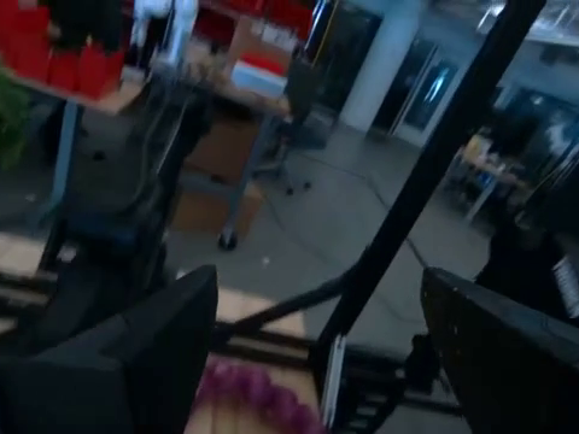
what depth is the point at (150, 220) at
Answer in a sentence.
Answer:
From the lens, the point at (150, 220) is about 336 mm away.
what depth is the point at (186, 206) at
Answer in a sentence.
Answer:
From the lens, the point at (186, 206) is about 2476 mm away.
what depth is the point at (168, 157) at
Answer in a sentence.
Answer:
From the lens, the point at (168, 157) is about 398 mm away.
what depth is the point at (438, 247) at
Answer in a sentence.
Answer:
From the lens, the point at (438, 247) is about 3974 mm away.
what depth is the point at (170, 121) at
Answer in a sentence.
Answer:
From the lens, the point at (170, 121) is about 436 mm away.
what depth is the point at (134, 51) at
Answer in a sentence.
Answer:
From the lens, the point at (134, 51) is about 2022 mm away.
